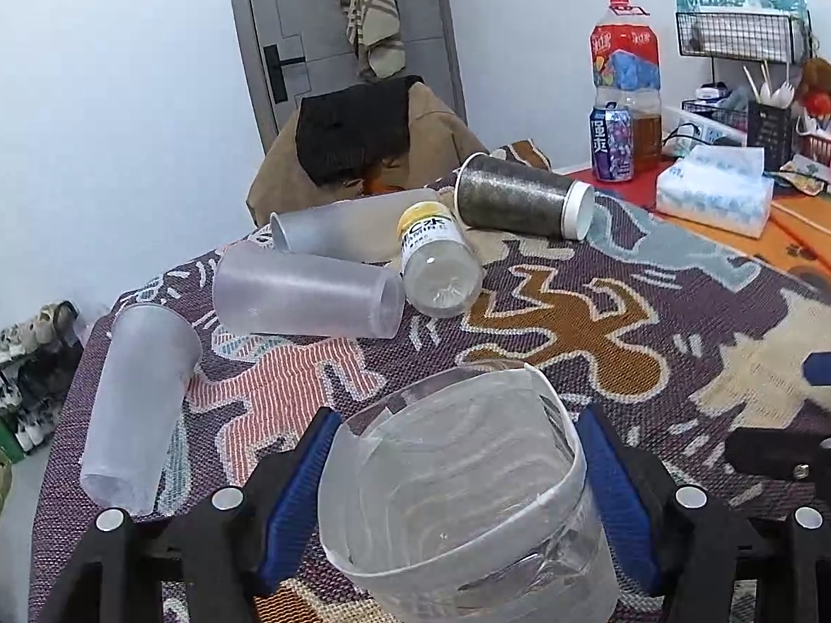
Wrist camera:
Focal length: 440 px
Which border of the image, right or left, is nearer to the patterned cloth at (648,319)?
right
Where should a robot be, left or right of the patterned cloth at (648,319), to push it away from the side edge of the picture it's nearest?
right
